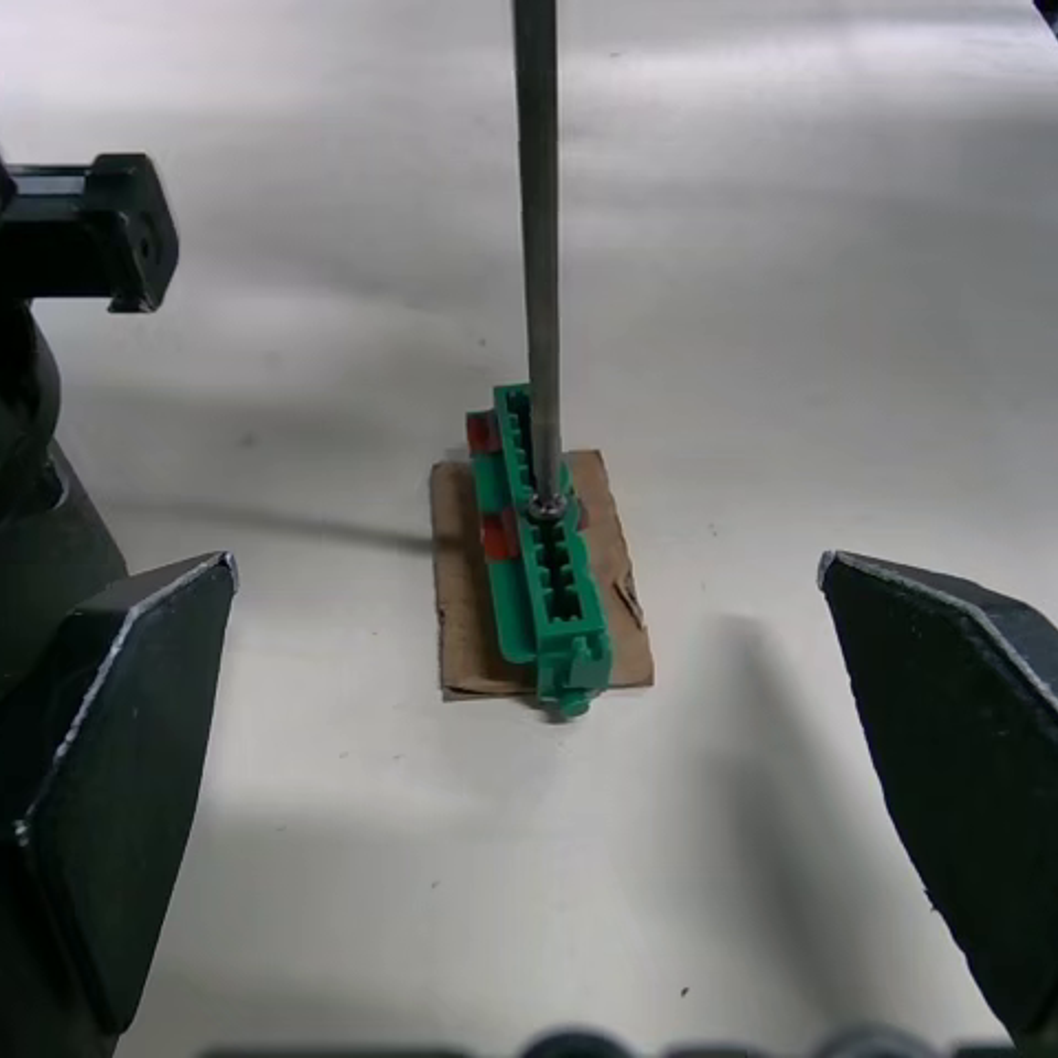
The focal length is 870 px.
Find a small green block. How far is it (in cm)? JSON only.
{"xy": [547, 611], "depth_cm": 10.1}
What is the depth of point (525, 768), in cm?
10.0
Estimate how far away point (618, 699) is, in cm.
10.5
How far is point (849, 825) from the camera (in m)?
0.094
